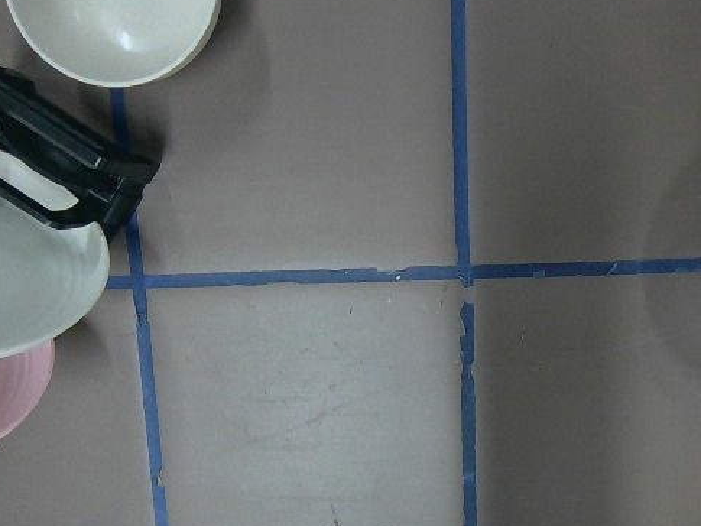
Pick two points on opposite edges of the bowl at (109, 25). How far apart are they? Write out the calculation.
Real size ≈ 12.3 cm
Edges: (18, 26), (213, 26)
Size in the image = 213 - 18 = 195 px
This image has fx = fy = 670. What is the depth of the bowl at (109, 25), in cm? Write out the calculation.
Depth = focal length · real size / size in the image = 670 · 12.3 / 195 = 42.3 cm
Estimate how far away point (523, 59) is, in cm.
45.7
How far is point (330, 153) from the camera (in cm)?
47.3
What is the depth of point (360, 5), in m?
0.455
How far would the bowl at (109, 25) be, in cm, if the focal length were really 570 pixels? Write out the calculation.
Depth = focal length · real size / size in the image = 570 · 12.3 / 195 = 36.0 cm
